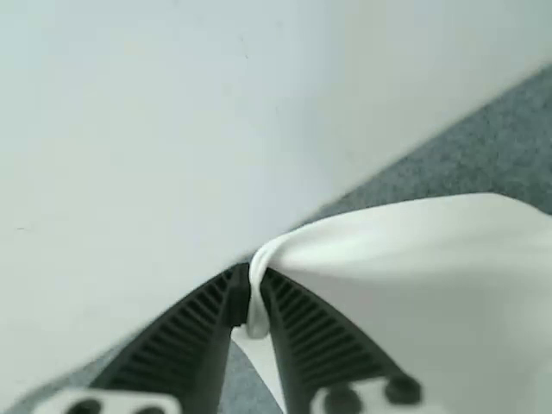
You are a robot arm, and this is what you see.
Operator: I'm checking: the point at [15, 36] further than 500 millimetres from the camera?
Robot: No.
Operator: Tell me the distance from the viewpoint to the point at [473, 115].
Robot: 365 millimetres.
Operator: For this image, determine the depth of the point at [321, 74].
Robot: 348 millimetres.
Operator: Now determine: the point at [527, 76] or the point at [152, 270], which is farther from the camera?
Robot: The point at [152, 270].
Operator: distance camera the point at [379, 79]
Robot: 360 millimetres.
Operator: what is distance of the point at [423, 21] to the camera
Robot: 345 millimetres.
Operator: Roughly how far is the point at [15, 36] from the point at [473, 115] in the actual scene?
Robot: 395 millimetres.
